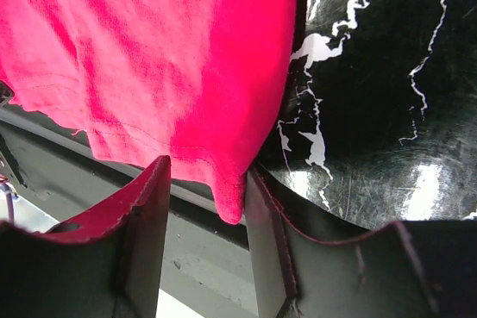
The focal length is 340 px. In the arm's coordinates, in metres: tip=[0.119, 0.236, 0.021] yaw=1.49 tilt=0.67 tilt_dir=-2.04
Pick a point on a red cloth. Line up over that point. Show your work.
Red cloth: pixel (135, 26)
Spot straight below the gripper: (205, 164)
Offset right in the picture ~ -0.034 m
Offset up in the picture ~ 0.055 m
Picture right, in the arm's axes = (cos(yaw), sin(yaw)) = (cos(1.49), sin(1.49)) = (0.081, 0.997)
Picture up, in the arm's axes = (-sin(yaw), cos(yaw)) = (-0.997, 0.081)
Move = offset right * picture right + offset up * picture up = -0.034 * (0.081, 0.997) + 0.055 * (-0.997, 0.081) = (-0.058, -0.029) m
New position = tip + move = (0.119, 0.236) + (-0.058, -0.029) = (0.061, 0.207) m
Distance to move = sqrt((-0.058)**2 + (-0.029)**2) = 0.065 m
Lined up to begin with (within 0.02 m)? 0.065 >= 0.02, so no
